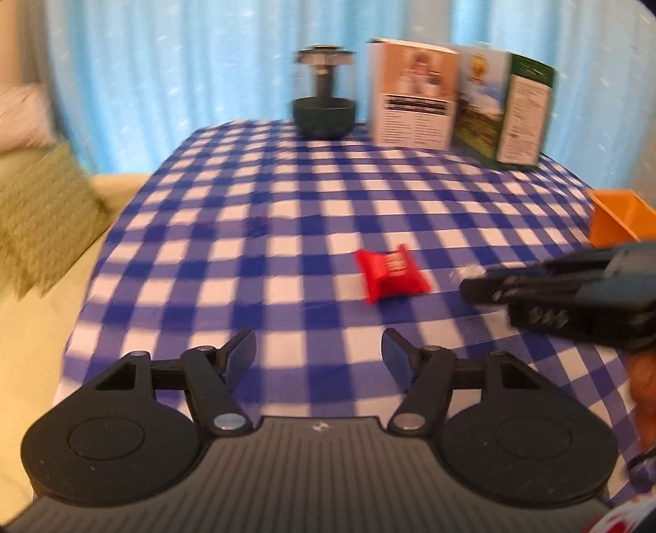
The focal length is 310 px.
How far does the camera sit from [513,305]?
11.8cm

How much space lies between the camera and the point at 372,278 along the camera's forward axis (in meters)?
0.211

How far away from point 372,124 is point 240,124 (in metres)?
0.283

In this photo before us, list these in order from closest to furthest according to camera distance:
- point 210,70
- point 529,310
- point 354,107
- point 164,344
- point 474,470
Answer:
point 474,470
point 529,310
point 164,344
point 354,107
point 210,70

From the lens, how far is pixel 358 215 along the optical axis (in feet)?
1.015

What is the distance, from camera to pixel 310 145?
1.540 feet

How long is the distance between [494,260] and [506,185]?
19.4cm

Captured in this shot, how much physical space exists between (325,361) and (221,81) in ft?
2.693

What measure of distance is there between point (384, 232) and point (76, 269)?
0.893 m

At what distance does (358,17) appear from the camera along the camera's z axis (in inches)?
23.48

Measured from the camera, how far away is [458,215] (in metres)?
0.319

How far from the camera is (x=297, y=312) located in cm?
21.8

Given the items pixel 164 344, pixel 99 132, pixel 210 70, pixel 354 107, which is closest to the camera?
pixel 164 344

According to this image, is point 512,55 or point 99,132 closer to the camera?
point 512,55

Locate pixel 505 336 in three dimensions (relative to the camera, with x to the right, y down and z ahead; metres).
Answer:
(0.141, 0.059, 0.198)

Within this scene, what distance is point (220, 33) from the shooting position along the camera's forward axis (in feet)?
2.030

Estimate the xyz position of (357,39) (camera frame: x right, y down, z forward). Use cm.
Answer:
(9.7, -56.7, 63.6)

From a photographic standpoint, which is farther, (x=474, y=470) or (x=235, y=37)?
(x=235, y=37)

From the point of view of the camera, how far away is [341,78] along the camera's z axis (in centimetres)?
47.0

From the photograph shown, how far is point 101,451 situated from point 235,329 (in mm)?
164

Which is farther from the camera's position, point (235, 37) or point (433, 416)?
point (235, 37)

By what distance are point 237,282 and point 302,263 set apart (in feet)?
0.184

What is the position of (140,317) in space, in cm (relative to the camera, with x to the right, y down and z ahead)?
(-13.9, 4.5, 20.5)
